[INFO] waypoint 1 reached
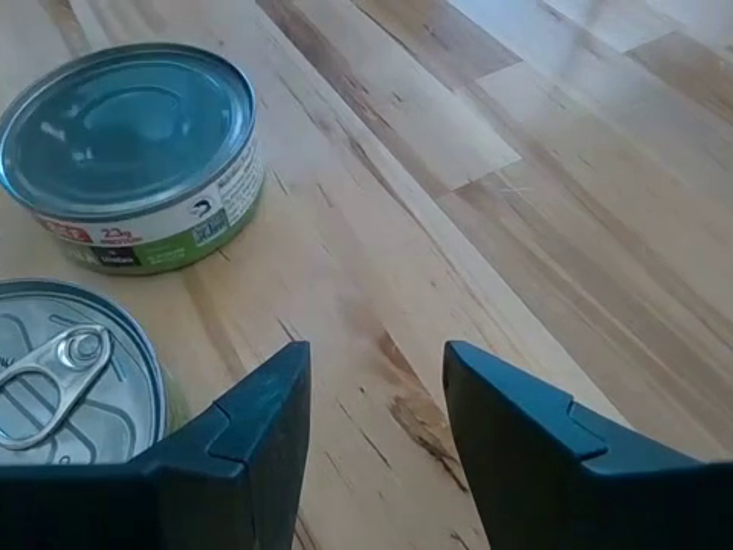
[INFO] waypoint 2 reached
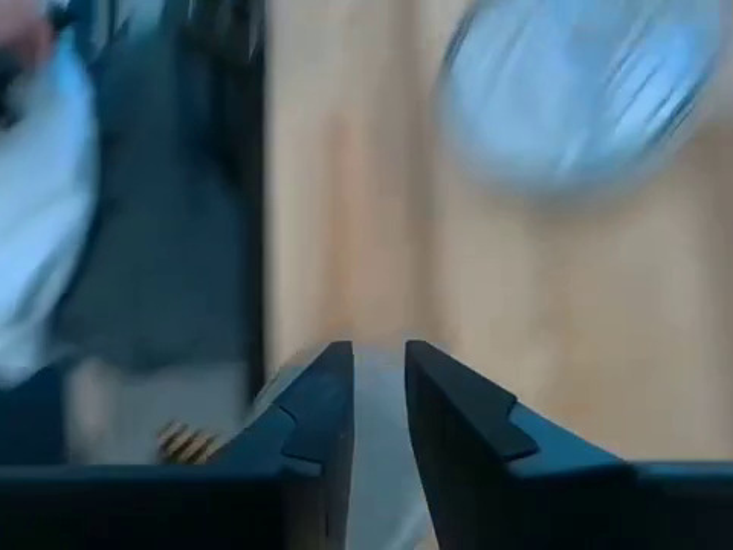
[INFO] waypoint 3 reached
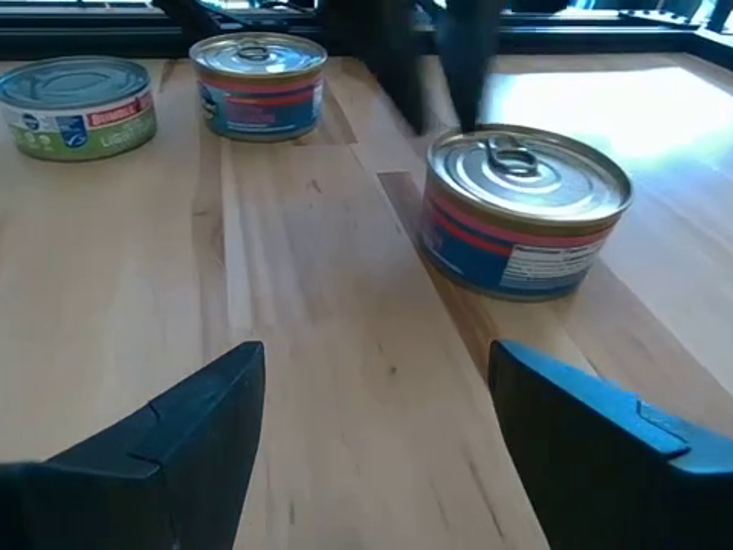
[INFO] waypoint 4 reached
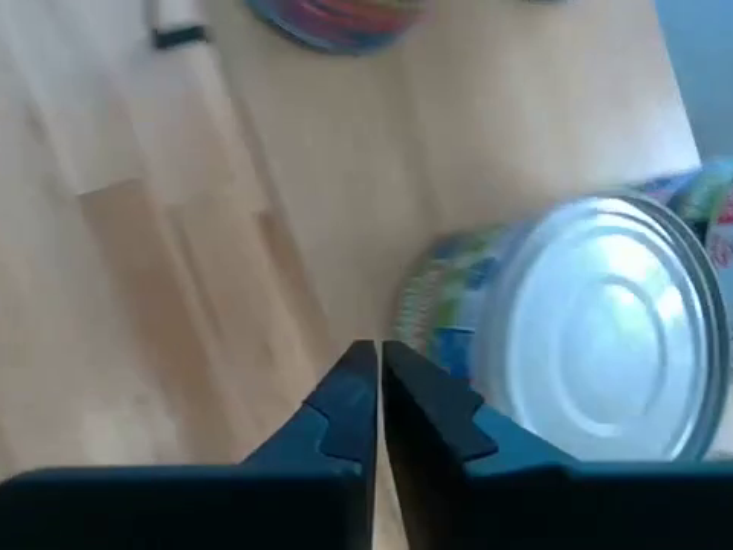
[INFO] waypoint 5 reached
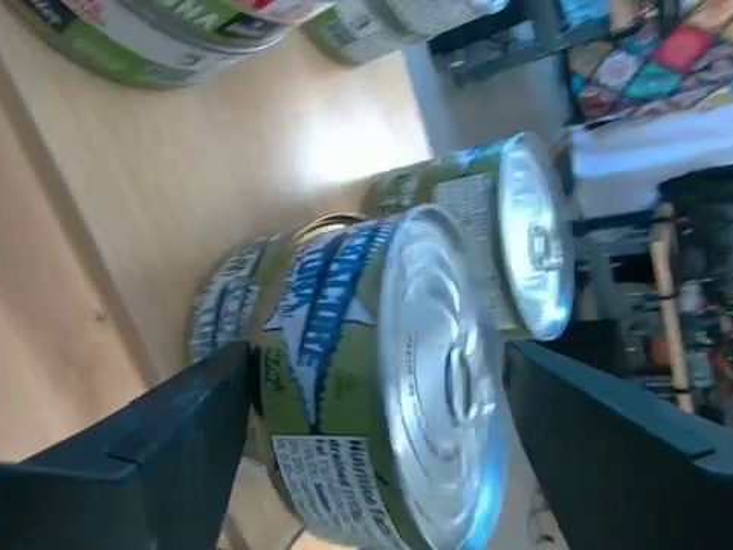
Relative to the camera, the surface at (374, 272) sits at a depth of eleven centimetres.
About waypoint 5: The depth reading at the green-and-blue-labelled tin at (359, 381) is ten centimetres.
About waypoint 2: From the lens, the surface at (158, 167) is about thirty-two centimetres away.
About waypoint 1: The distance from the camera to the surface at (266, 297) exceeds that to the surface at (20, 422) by five centimetres.
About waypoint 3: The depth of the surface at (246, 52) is thirty-one centimetres.
